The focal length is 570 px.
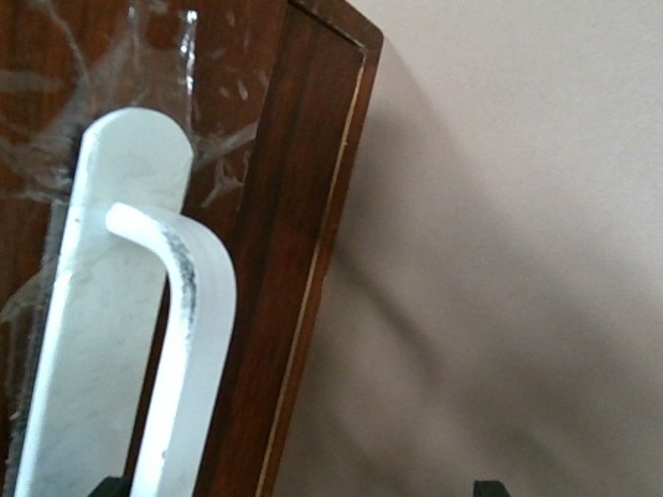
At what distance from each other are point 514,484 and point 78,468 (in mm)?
182

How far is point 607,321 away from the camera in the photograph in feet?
0.747

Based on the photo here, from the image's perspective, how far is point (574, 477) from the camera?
23.3 cm

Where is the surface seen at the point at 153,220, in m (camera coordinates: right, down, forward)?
(-0.043, -0.007, 0.139)

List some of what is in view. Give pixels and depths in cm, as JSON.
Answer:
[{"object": "white bar handle", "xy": [163, 402], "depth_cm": 12.9}]

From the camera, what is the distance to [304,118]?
21.6cm

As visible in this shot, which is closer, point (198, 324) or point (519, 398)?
point (198, 324)

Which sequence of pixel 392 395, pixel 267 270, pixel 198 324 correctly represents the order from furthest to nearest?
pixel 392 395 > pixel 267 270 > pixel 198 324

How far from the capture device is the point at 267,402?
0.238m

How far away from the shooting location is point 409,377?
27.2 centimetres

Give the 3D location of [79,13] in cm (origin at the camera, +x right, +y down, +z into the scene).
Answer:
(-6.1, -5.7, 14.1)

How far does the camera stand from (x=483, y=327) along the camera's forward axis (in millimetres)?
254

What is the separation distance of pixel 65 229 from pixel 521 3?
208mm

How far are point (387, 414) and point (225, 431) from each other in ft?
0.296

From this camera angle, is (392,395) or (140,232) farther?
(392,395)

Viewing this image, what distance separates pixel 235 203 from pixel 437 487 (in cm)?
16.7

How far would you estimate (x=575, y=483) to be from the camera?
0.762 feet

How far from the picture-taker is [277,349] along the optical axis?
23.5 centimetres
